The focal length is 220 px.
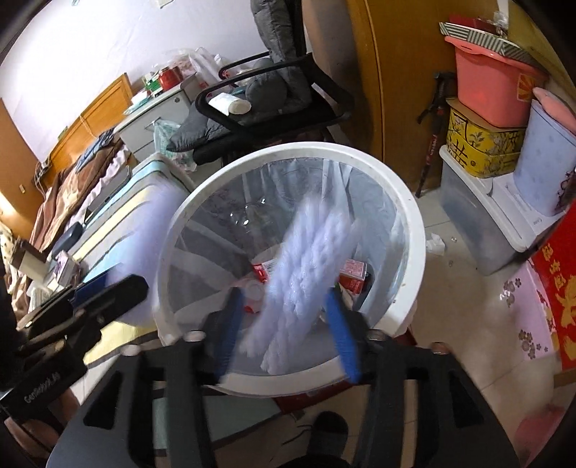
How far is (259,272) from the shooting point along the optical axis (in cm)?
25.8

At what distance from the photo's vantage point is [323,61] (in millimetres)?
665

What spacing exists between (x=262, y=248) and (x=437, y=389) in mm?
286

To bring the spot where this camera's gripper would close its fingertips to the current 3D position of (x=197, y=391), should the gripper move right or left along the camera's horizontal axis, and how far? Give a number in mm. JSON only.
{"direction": "left", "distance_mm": 26}

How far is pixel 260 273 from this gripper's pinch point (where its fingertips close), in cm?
13.0

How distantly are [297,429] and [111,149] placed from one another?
134.7cm

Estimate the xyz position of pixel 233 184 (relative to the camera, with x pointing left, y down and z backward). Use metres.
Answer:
(0.059, -0.065, -0.253)

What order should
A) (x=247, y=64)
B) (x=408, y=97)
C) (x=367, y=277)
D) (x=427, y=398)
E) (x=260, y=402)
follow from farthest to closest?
(x=247, y=64) → (x=408, y=97) → (x=260, y=402) → (x=367, y=277) → (x=427, y=398)

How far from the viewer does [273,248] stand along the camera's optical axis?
0.294 meters

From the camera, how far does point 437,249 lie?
0.600 meters

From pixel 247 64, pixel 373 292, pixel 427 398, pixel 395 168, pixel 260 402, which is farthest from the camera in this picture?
pixel 247 64

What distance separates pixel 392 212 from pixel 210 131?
1.771 ft

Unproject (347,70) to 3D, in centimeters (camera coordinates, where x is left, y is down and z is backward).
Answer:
(-20.0, -52.3, -51.5)

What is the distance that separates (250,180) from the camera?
25.8 centimetres

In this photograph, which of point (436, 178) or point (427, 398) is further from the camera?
point (436, 178)

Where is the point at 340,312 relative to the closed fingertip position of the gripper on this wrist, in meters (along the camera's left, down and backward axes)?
(-0.025, -0.004, 0.036)

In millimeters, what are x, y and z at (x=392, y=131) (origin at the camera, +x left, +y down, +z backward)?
(-321, -316, -536)

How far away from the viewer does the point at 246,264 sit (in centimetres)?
31.6

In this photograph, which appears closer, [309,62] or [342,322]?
[342,322]

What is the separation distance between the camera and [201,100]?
0.415 metres

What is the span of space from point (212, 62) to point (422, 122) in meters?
0.968

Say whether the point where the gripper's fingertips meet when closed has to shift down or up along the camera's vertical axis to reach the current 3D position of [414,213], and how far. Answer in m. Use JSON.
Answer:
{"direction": "up", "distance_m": 0.055}

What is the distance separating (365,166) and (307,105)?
1.413 feet

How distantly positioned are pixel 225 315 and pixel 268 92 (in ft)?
1.776

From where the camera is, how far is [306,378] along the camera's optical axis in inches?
4.06

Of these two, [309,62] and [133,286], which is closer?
[133,286]

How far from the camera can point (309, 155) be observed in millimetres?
230
